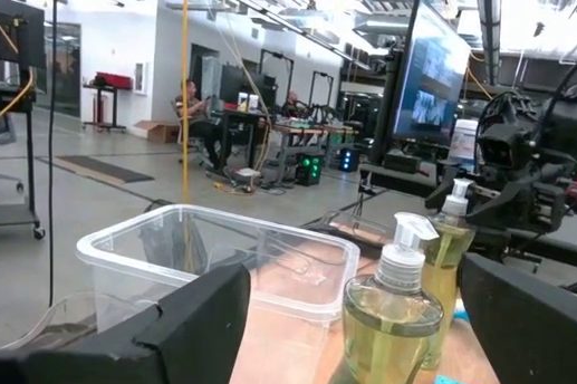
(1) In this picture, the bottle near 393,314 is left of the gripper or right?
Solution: right
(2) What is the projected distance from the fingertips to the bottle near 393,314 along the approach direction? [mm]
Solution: 75
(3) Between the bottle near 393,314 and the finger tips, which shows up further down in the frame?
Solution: the bottle near 393,314
